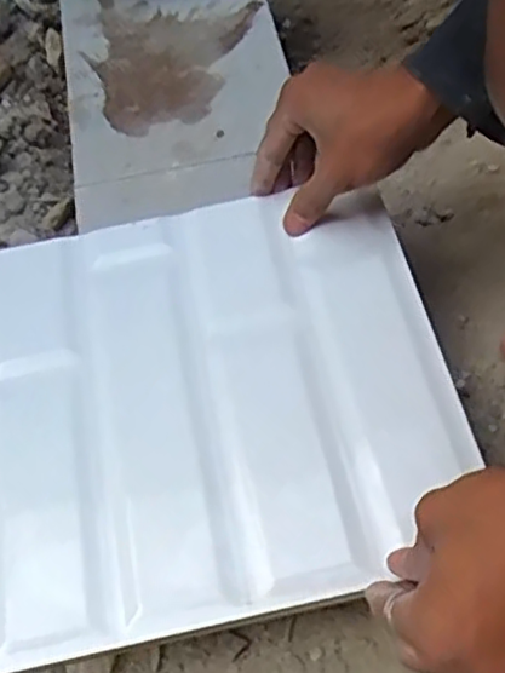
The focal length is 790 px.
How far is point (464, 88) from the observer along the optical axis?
1.547ft

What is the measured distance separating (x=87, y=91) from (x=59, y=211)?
0.359 ft

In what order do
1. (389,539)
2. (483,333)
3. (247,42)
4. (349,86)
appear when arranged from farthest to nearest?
(247,42) > (483,333) > (349,86) > (389,539)

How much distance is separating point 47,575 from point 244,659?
0.141m

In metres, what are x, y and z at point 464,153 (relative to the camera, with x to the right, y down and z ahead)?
(0.190, -0.165, 0.703)

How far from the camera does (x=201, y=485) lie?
47.4 cm

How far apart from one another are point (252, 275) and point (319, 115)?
0.390ft

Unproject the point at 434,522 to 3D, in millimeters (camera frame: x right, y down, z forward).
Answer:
(87, 89, 375)

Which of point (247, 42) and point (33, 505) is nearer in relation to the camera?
point (33, 505)

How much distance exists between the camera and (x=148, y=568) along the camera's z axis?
45.3 centimetres

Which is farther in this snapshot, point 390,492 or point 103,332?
point 103,332

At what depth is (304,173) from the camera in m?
0.590

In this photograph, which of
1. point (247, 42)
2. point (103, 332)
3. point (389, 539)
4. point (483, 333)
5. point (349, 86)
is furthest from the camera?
point (247, 42)

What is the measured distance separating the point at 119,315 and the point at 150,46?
12.09 inches

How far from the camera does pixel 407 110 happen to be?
47.9 cm

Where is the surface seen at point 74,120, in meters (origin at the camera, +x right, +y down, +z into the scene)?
(-0.154, -0.188, 0.686)

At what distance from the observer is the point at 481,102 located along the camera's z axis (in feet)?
1.562

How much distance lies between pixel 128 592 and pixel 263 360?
163mm

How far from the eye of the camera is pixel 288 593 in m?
0.440

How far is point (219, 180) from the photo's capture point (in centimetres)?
62.2

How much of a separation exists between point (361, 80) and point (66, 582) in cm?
35.1

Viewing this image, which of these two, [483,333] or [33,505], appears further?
[483,333]

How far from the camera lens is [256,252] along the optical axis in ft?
1.857
